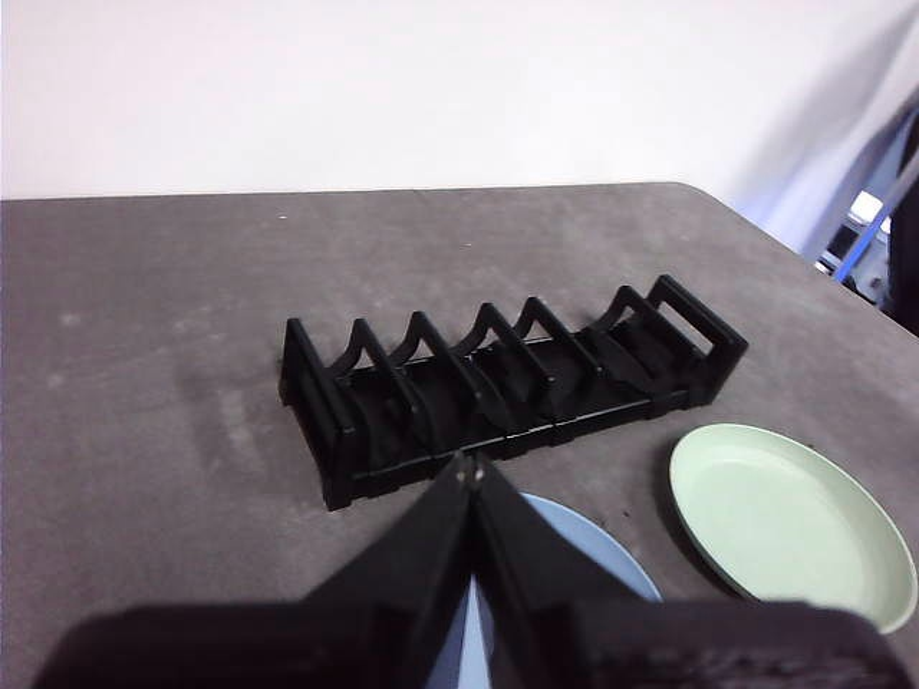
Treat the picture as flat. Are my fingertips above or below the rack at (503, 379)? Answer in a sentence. The fingertips appear below the rack at (503, 379) in the picture.
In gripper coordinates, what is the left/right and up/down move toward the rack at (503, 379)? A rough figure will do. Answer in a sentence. Shift 1 inch right and 6 inches down.
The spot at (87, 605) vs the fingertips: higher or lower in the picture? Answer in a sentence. The spot at (87, 605) is lower in the picture.
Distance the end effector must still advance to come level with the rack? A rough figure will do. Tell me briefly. Still 15 inches.
